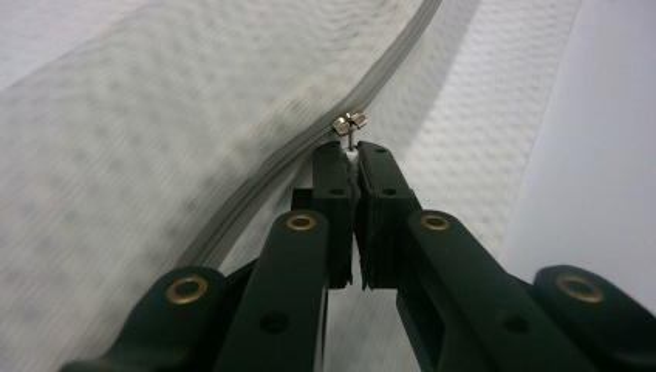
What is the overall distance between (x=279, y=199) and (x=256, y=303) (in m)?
0.068

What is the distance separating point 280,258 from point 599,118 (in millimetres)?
201

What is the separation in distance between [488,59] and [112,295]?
206 mm

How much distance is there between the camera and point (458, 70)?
181 millimetres

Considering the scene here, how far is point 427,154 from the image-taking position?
154 mm

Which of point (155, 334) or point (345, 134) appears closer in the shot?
point (155, 334)

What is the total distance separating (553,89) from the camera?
18.6cm

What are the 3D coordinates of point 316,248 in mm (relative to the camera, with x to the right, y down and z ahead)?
(-2, 13, 68)

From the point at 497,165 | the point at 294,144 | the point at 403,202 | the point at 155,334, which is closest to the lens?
the point at 155,334

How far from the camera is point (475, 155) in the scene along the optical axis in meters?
0.160

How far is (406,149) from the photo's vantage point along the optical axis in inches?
5.97

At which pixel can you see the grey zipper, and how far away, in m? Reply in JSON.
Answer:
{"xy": [310, 148], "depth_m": 0.118}

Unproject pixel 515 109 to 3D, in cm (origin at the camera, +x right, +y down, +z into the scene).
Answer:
(9.9, -4.1, 17.6)

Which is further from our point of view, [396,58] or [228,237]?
[396,58]

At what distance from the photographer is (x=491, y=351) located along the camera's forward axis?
4.7 cm

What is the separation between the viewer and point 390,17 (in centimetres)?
15.5

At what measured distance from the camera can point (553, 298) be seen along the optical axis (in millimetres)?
58

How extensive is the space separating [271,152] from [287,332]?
69mm
